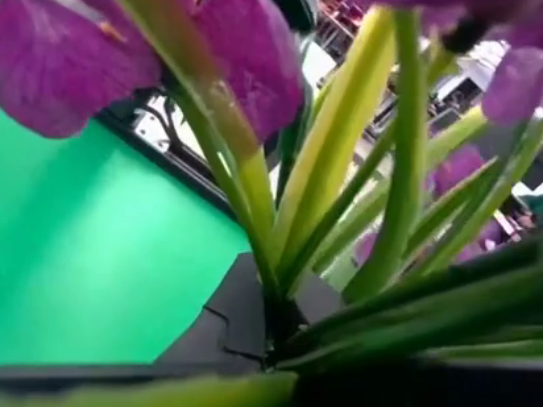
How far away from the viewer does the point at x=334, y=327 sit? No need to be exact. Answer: 7 centimeters
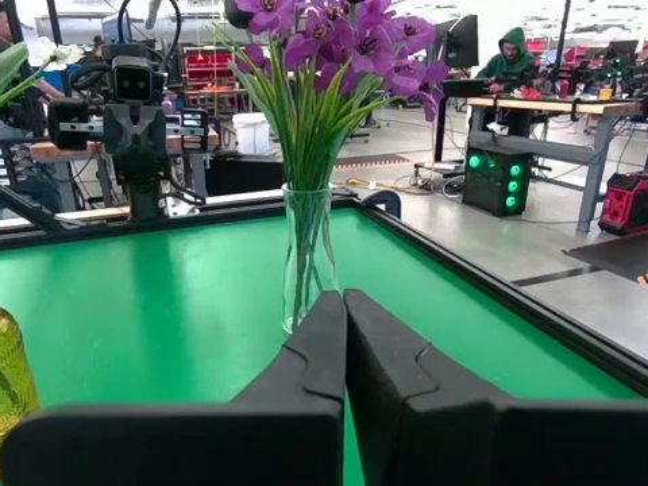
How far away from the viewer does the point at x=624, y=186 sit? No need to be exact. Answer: 322 centimeters
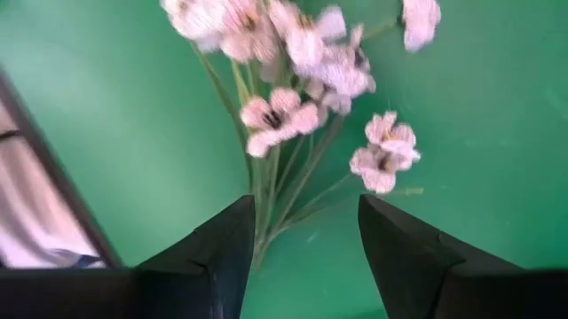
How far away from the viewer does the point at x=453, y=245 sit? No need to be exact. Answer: 7 centimeters
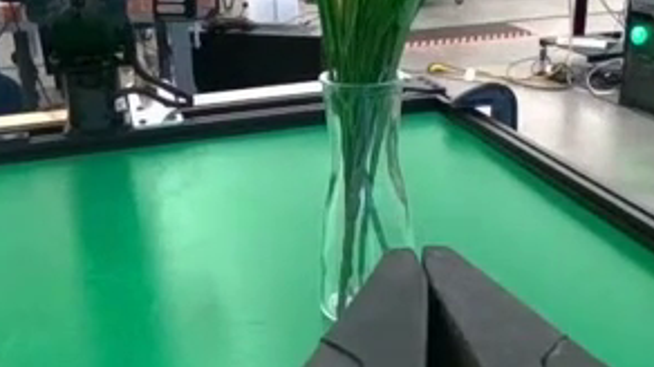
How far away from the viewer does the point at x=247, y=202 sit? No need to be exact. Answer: 60 centimeters
